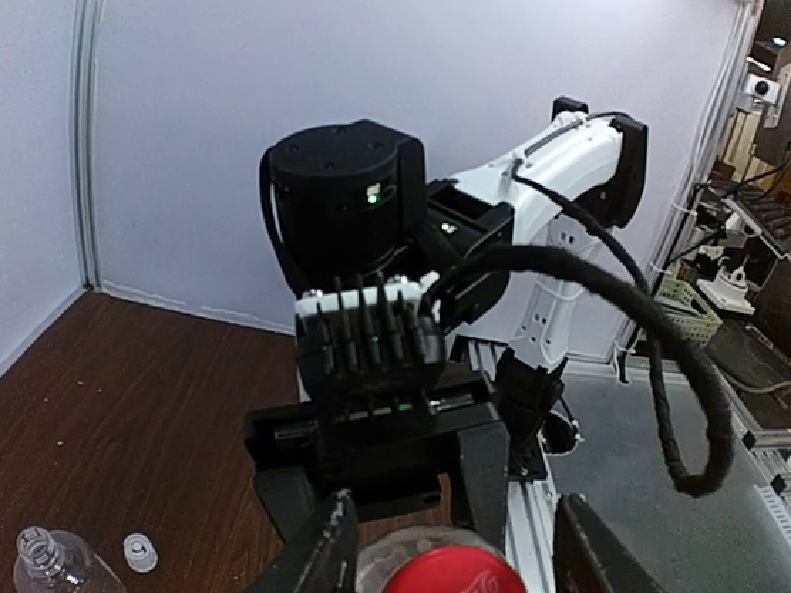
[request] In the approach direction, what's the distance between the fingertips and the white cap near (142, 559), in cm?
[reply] 12.4 cm
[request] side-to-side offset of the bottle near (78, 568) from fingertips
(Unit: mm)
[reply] left 258 mm
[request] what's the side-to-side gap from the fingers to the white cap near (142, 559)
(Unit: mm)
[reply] left 296 mm
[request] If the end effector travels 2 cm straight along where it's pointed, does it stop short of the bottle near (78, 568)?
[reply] yes
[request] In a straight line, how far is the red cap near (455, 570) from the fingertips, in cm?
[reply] 1.8 cm
